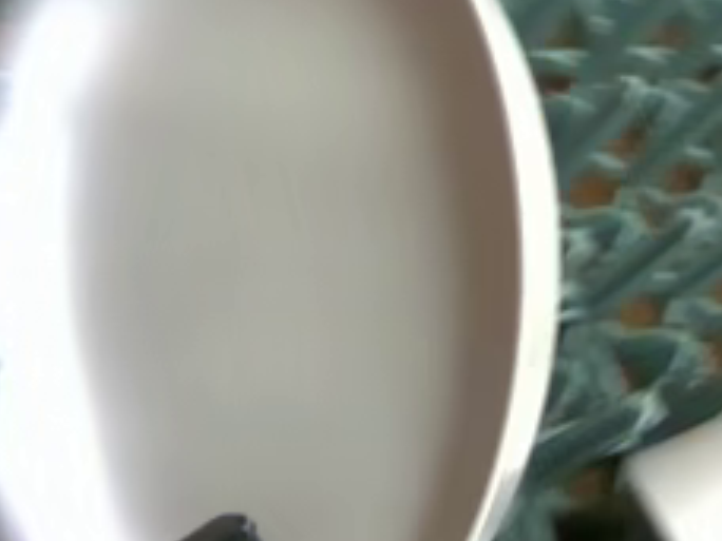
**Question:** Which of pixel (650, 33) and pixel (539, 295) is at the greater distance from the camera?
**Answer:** Pixel (650, 33)

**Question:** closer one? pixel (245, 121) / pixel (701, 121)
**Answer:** Pixel (245, 121)

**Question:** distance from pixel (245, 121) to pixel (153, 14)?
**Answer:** 0.039m

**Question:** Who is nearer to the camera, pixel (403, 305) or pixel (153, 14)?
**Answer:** Pixel (403, 305)

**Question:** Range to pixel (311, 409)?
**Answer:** 0.218m

